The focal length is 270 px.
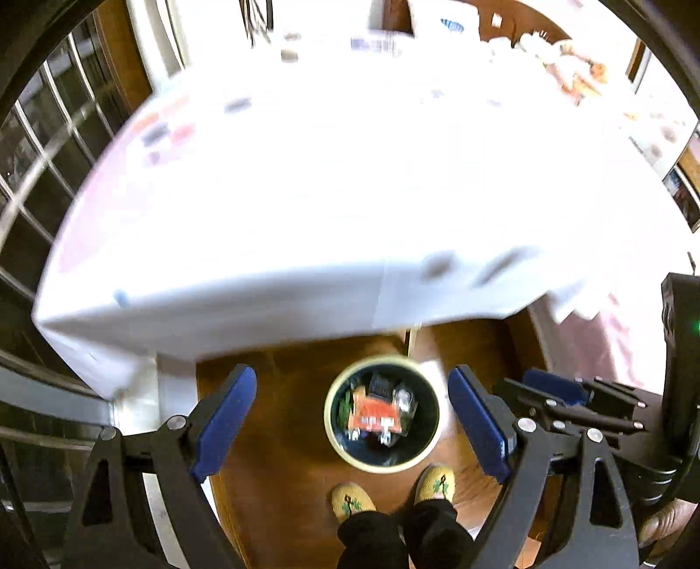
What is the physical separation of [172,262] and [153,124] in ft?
0.931

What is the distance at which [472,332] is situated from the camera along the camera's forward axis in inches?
31.95

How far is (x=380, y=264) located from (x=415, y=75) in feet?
1.052

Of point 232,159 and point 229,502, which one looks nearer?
point 232,159

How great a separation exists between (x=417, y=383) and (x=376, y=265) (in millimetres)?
471

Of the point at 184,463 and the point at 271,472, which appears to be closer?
the point at 184,463

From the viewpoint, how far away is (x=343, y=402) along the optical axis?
586 millimetres

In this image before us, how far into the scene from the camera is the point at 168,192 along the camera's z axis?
0.557 ft

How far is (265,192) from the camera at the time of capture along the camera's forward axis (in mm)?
164

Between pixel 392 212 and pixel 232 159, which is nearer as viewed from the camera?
pixel 392 212

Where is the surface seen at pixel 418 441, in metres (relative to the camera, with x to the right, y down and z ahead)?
(0.151, 0.313, 0.509)

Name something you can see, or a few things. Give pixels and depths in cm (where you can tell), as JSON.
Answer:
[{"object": "orange wrapper", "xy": [372, 409], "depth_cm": 54.7}, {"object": "round cream-rimmed bin", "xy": [337, 430]}, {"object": "white cloth", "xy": [306, 196], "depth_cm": 16.1}]

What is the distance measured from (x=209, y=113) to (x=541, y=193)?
1.155 feet

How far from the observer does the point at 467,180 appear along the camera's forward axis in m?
0.171

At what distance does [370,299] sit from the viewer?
0.188 meters

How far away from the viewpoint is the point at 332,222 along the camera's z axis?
15.2 centimetres

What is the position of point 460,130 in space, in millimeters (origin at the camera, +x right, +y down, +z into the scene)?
(106, -157, 204)

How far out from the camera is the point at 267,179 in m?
0.169
